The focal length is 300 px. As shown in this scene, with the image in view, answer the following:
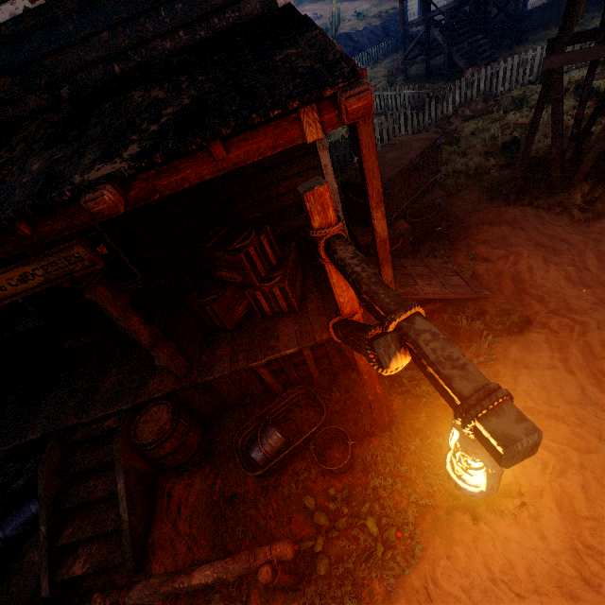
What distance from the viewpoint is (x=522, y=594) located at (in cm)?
267

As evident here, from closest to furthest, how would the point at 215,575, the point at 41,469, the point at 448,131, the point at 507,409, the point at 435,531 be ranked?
the point at 507,409, the point at 215,575, the point at 435,531, the point at 41,469, the point at 448,131

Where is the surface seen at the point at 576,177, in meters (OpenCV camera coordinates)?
(5.31, -2.43, 5.87)

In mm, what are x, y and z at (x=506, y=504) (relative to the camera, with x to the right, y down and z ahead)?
(2099, 2080, 3117)

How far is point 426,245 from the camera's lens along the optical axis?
6.12 meters

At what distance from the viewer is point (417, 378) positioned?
4309 mm

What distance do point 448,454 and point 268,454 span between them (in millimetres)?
2957

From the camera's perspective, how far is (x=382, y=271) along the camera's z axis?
11.9 feet

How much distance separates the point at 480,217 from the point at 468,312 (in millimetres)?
2794

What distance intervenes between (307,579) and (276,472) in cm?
112

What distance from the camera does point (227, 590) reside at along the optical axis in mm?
3316

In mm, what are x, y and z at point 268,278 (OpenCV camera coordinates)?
(-494, -355, 4449)

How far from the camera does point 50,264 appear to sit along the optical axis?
2812 millimetres

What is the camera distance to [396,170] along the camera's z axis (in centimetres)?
536

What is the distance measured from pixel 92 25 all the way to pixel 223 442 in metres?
5.36

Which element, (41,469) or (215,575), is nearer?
(215,575)

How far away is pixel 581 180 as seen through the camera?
19.2 ft

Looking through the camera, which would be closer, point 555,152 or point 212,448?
point 212,448

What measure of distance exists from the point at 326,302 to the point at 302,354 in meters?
0.87

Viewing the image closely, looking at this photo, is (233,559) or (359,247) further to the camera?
(359,247)

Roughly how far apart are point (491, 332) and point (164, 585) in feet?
15.7

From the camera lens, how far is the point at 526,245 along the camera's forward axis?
5129 mm

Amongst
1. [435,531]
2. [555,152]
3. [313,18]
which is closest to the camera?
[435,531]
